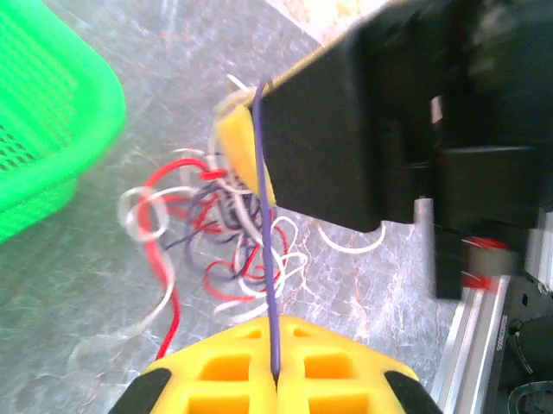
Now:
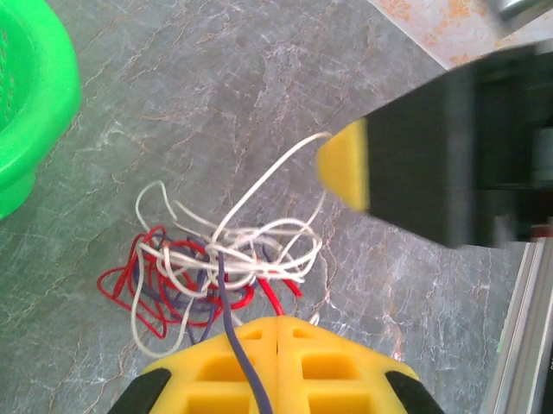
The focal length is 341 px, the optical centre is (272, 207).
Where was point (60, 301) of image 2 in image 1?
[93, 277]
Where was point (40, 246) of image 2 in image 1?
[78, 236]
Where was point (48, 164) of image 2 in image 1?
[85, 176]
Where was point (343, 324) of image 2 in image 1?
[317, 305]
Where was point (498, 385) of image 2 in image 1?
[450, 360]
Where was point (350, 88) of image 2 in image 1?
hidden
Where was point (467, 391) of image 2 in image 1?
[423, 363]
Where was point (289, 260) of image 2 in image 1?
[276, 256]
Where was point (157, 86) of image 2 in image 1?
[168, 121]
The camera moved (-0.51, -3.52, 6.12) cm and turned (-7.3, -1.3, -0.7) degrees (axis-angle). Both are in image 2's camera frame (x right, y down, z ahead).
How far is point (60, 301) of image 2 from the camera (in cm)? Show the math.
Same point in image 1: (93, 277)
Lens distortion: small
Without the rotation = (93, 277) rotated by (7.3, 1.3, 0.7) degrees = (105, 230)
Disparity in y = 230 - 301 = -71 px
Pixels from centre = 230 - 207 = 23 px
Depth = (focal length × move down - pixels from centre × move ahead) / disparity = (341 × (-3.52) - 23 × 6.12) / (-71) = (-1200.32 - 140.76) / (-71) = -1341.08 / (-71) = 18.9 cm
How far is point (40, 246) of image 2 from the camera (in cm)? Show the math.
Same point in image 1: (78, 236)
Lens distortion: small
Without the rotation = (78, 236) rotated by (7.3, 1.3, 0.7) degrees = (88, 190)
Disparity in y = 190 - 246 = -56 px
Pixels from centre = 190 - 207 = -17 px
Depth = (focal length × move down - pixels from centre × move ahead) / disparity = (341 × (-3.52) - (-17) × 6.12) / (-56) = (-1200.32 - (-104.04)) / (-56) = -1096.28 / (-56) = 19.6 cm
